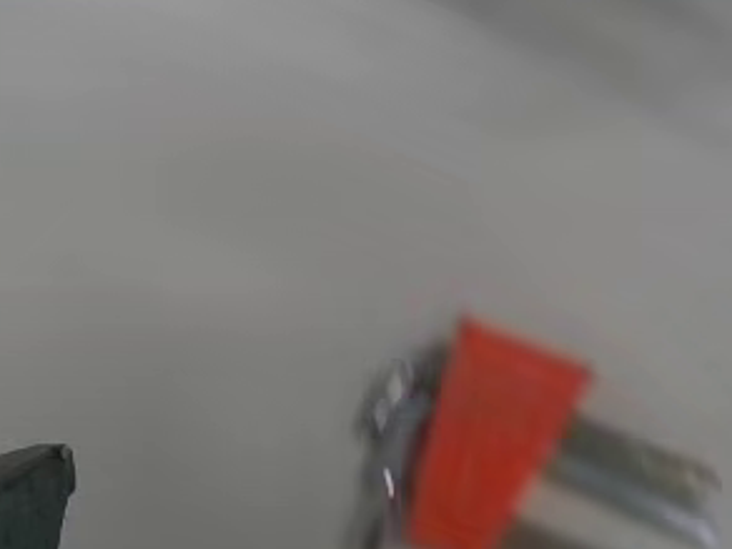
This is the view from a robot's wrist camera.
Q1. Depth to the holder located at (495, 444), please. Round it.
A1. about 18 centimetres

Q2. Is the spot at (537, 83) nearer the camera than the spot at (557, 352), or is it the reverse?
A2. the spot at (557, 352)

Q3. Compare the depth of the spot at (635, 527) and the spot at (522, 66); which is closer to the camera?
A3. the spot at (635, 527)

